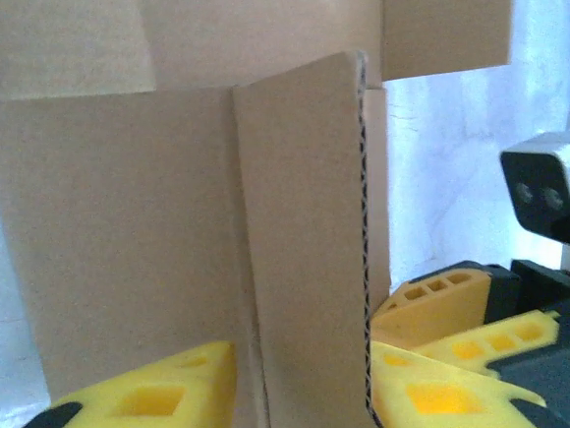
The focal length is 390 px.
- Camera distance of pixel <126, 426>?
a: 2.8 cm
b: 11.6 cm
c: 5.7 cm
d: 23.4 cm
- c
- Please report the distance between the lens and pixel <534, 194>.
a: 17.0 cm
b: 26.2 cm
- a
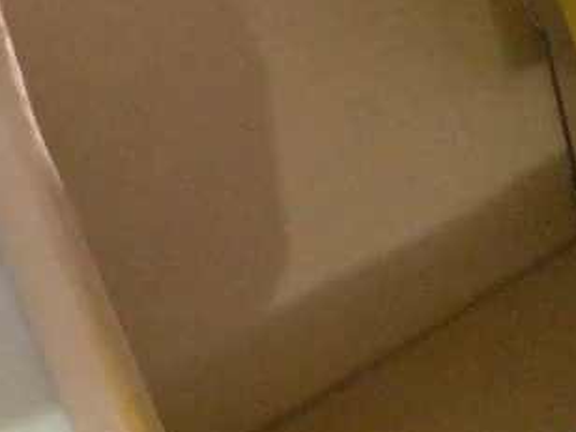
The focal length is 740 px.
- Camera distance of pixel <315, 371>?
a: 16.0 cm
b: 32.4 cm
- a
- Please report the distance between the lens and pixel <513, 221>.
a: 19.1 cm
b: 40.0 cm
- a
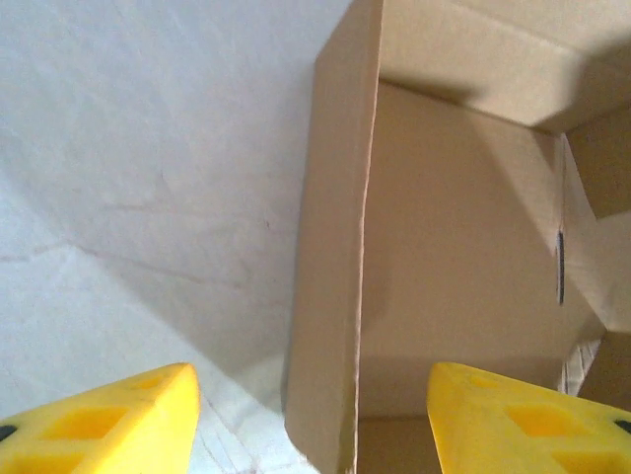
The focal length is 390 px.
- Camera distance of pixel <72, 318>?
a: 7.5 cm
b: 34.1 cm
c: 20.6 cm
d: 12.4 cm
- d
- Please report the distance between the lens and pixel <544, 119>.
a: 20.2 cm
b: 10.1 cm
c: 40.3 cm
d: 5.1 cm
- a
